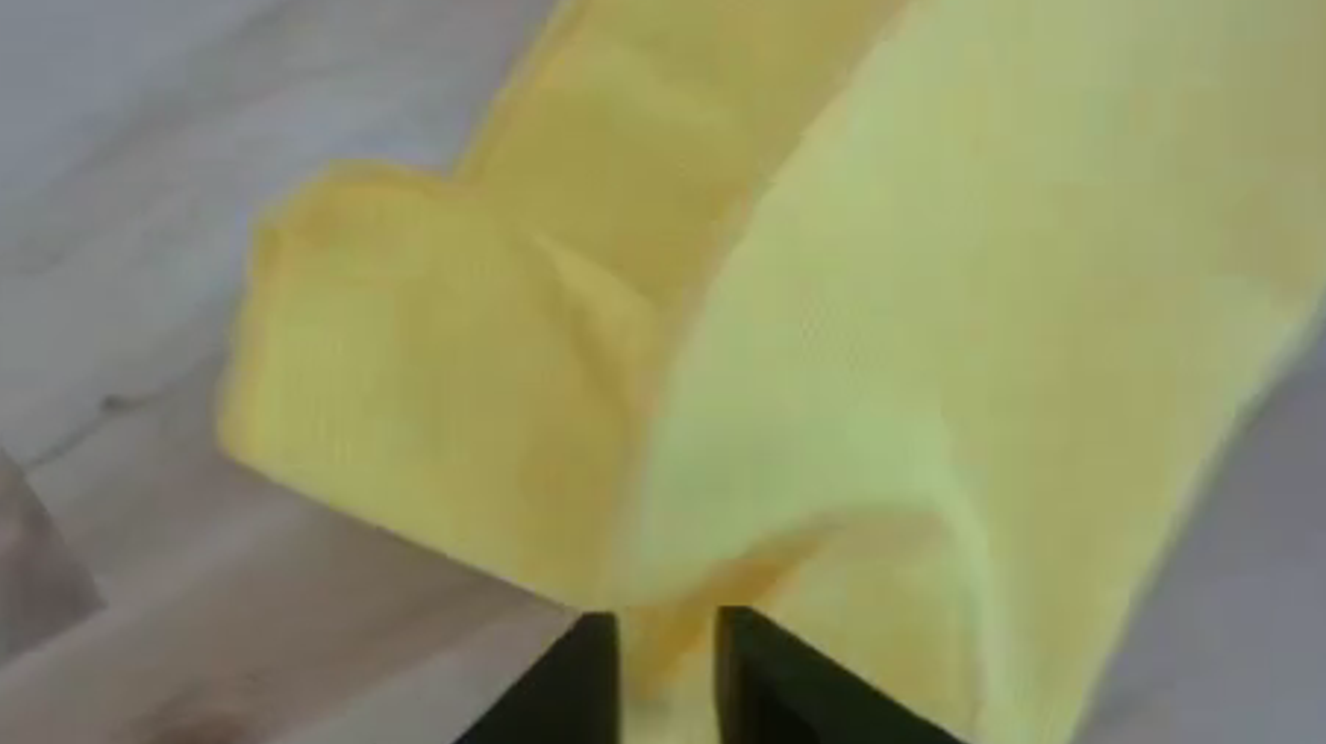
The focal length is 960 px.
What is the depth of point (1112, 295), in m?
0.193
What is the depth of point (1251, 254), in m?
0.196
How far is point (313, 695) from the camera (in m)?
0.204
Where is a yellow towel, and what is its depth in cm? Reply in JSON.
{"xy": [810, 342], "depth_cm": 18.3}
